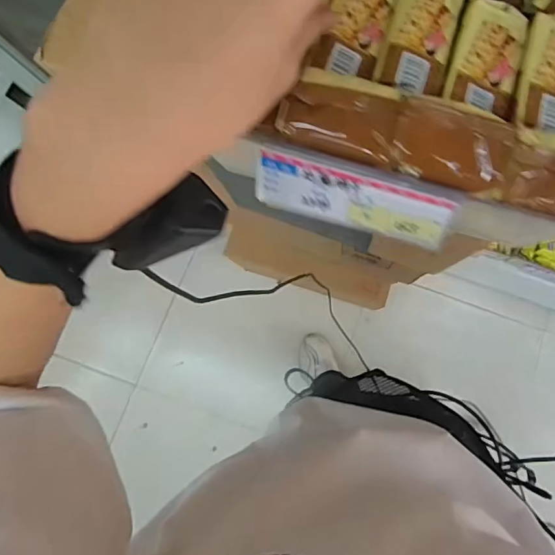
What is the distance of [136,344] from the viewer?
63.61 inches

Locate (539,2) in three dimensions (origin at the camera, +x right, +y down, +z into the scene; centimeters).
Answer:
(16.4, -17.2, 25.7)

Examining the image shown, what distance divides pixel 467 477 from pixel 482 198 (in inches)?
14.95

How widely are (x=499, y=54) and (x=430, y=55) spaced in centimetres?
4.7

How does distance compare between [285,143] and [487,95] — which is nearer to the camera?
[285,143]

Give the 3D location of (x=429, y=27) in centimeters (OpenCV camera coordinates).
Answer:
(9.5, -15.6, 26.8)

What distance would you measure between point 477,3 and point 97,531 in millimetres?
374

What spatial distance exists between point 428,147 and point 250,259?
1125mm

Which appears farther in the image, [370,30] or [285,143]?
[370,30]

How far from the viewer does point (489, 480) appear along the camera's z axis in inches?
20.18

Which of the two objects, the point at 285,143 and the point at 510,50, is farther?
the point at 510,50

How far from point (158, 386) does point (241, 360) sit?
27.0cm

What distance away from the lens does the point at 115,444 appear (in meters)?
1.610

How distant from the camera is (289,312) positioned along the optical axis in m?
1.551

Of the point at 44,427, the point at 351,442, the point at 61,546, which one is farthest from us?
the point at 351,442

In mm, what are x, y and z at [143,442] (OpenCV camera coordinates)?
(-386, 487, 1613)

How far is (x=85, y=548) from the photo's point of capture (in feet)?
0.890

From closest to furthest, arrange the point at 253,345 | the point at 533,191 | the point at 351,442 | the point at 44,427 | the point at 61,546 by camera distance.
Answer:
the point at 533,191
the point at 61,546
the point at 44,427
the point at 351,442
the point at 253,345

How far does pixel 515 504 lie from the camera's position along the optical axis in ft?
1.658

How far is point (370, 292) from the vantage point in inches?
50.00

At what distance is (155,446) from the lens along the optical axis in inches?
63.72

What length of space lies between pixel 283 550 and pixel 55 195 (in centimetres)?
22.0

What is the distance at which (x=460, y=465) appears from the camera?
0.509m
